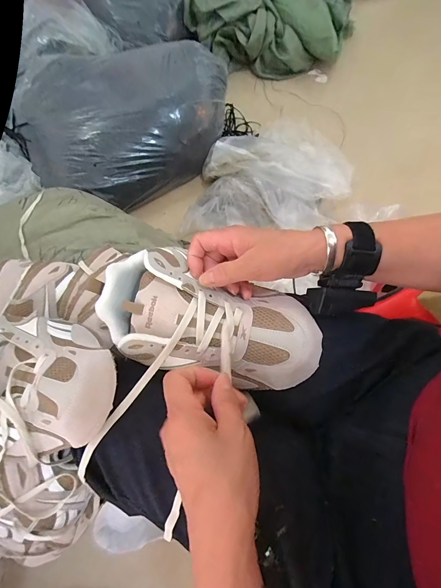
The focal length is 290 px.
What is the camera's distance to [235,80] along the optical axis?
3.241ft

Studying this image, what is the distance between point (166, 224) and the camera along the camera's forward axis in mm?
843

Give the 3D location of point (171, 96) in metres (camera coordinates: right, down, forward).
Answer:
(-0.125, -0.499, 0.737)

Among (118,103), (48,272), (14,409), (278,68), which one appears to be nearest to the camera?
(14,409)

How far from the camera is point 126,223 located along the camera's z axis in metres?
0.59

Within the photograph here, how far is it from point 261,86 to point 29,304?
1021mm

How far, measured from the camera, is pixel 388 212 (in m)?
0.67

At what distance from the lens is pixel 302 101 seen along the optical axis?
1011mm

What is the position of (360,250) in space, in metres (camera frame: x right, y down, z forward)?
(0.134, -0.042, 0.279)

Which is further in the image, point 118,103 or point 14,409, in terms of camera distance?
point 118,103

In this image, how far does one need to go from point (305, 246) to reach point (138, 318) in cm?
18.4

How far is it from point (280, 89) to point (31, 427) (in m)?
1.16

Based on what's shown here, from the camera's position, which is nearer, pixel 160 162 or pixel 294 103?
pixel 160 162

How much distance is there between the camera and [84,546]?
0.57 m

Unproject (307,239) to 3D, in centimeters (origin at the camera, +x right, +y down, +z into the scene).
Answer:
(8.4, -5.3, 28.1)

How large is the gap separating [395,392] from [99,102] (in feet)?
2.90

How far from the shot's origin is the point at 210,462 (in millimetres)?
192

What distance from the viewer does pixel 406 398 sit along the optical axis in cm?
28.8

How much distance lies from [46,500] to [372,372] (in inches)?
15.76

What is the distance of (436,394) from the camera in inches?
9.25

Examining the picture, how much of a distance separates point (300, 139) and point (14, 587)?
1.24 metres

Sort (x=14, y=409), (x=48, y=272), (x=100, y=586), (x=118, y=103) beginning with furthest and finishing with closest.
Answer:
(x=118, y=103)
(x=100, y=586)
(x=48, y=272)
(x=14, y=409)

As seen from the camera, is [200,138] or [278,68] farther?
[278,68]
